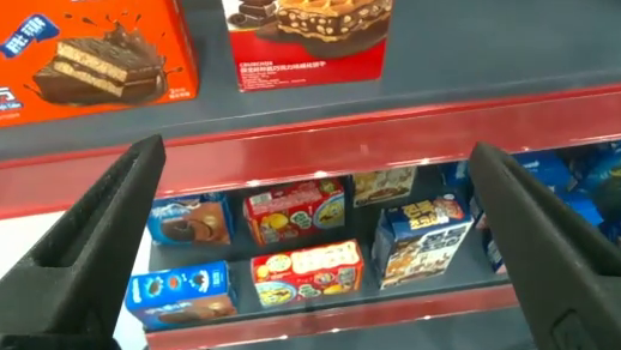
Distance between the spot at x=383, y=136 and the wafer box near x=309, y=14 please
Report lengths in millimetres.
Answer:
86 mm
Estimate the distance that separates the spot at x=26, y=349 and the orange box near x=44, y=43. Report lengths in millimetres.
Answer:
199 mm
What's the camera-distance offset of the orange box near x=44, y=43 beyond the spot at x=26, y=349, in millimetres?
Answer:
143 mm
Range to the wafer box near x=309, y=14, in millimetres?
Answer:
216 mm
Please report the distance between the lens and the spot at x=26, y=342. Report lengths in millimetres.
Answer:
61 mm
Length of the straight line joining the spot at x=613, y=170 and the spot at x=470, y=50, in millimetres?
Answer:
504 mm
